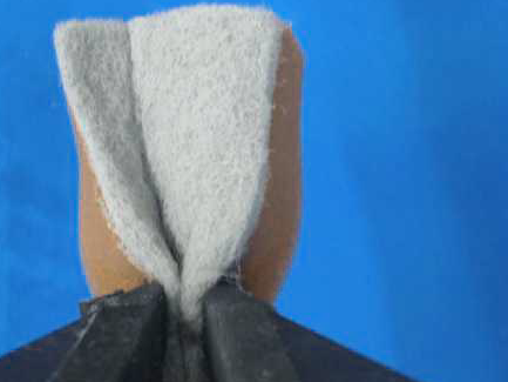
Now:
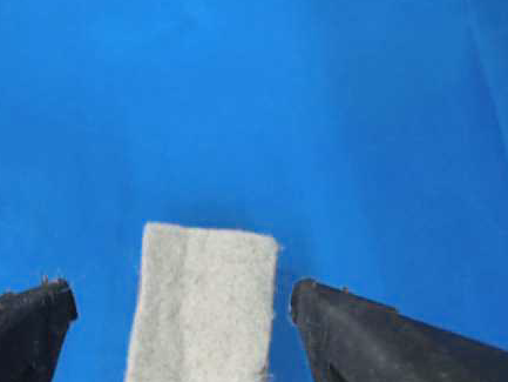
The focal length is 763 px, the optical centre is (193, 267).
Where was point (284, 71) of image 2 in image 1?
[371, 75]
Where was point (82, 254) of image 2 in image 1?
hidden
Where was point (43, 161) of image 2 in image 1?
hidden
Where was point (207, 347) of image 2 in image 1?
hidden
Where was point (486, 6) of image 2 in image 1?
out of view
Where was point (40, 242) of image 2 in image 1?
hidden
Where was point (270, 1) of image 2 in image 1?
[355, 4]
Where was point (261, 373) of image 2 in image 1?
out of view
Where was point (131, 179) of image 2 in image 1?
hidden
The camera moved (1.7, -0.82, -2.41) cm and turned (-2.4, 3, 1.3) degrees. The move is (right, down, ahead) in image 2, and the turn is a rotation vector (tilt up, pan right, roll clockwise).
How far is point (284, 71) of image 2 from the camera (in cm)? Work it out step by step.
Match in image 1: (371, 75)
Lens distortion: small
Corrected for the turn = (371, 75) rotated by (2.4, -3, -1.3) degrees = (326, 39)
Parallax in x = 326 - 284 = 42 px
Pixels from centre = 326 - 193 = 133 px
Depth = (focal length * move right - pixels from centre * move ahead) / parallax = (763 * 1.7 - 133 * (-2.41)) / 42 = (1297.1 - (-320.53)) / 42 = 1617.63 / 42 = 38.5 cm
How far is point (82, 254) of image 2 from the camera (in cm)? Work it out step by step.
Match in image 1: hidden, so can't triangulate
Estimated depth ≈ 34.2 cm
